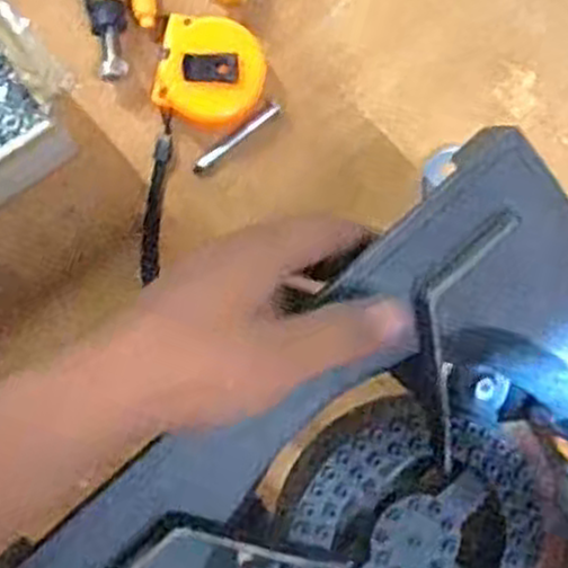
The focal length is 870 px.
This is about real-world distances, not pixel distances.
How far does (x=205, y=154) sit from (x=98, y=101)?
7.3cm

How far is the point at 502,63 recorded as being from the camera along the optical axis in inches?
21.56

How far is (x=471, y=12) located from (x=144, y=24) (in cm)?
20.9

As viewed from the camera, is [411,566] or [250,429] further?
[411,566]

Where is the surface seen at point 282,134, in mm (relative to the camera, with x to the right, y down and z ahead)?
(-1, -93, 531)

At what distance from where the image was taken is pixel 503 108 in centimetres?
54.4

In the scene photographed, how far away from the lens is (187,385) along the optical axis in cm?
33.2

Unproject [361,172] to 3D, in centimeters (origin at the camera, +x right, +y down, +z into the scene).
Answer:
(4.7, -6.9, 53.4)

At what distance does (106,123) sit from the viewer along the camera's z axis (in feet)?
1.671

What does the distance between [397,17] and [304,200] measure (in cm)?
13.3

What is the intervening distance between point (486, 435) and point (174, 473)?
0.165 m

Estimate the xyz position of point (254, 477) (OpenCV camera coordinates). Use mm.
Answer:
(-14, 81, 388)

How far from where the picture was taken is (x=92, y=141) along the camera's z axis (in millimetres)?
507

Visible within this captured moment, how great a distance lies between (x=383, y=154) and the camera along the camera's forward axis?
53.4 centimetres

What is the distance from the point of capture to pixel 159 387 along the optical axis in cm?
32.8

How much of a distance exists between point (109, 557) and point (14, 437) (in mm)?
85

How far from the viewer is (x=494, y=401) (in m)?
0.451

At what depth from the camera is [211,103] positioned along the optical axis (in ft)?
1.651

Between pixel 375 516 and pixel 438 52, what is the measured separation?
27.8cm

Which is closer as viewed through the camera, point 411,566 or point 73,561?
point 73,561
